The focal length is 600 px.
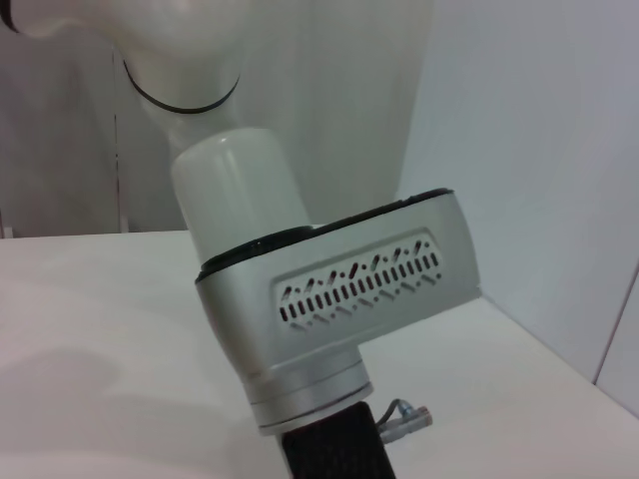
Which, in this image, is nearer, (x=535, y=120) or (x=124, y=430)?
(x=124, y=430)

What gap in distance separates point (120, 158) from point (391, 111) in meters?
0.97

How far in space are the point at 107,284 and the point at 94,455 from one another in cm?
23.2

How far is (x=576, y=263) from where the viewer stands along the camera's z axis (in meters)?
0.57

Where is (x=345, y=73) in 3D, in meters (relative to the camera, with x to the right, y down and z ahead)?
(0.040, -0.336, 1.213)

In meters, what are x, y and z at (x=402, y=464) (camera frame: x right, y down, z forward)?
(0.055, 0.160, 0.437)

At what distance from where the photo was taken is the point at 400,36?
105.2 centimetres

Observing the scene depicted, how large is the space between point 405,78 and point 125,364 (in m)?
0.73

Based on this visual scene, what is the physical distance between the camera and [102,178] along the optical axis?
1748 millimetres

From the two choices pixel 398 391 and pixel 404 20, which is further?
pixel 404 20

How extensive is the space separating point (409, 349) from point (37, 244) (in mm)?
413

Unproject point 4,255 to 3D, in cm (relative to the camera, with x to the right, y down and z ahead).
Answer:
(-33.2, 1.5, 63.0)

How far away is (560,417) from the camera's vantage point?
513 mm

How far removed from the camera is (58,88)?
1.57 meters

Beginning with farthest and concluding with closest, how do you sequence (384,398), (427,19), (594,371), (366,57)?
1. (366,57)
2. (427,19)
3. (594,371)
4. (384,398)

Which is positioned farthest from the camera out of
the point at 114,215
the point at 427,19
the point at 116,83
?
the point at 114,215

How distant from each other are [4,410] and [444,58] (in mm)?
586

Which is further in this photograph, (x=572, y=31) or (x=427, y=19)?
(x=427, y=19)

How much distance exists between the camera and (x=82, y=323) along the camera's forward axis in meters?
0.54

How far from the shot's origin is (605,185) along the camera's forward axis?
1.770 ft

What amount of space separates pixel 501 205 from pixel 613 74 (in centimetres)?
17.8

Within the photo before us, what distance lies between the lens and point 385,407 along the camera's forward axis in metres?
0.49

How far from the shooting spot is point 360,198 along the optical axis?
119.4cm
